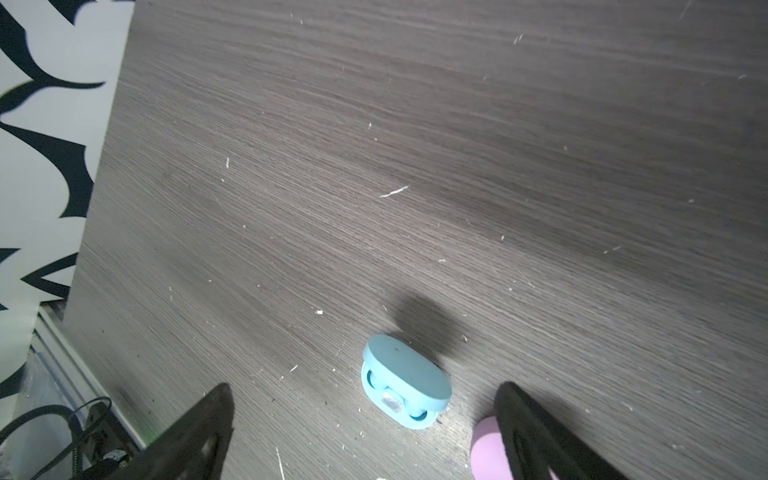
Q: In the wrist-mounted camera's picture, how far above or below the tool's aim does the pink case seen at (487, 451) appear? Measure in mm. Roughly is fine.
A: 90 millimetres down
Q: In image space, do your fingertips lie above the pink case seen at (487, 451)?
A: yes
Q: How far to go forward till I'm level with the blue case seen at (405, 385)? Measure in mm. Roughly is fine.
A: 42 millimetres
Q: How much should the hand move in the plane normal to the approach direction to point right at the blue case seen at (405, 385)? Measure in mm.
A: 20 millimetres to the right, 50 millimetres down
